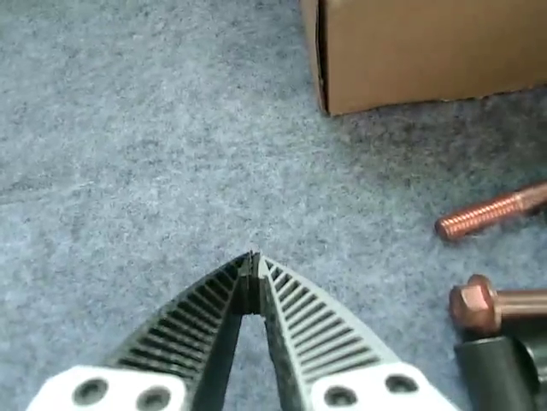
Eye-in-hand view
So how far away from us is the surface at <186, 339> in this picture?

3.5 in

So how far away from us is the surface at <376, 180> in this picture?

5.9 in

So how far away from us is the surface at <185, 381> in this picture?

2.9 in

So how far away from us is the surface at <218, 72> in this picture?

6.7 in

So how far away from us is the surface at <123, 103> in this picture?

6.6 in

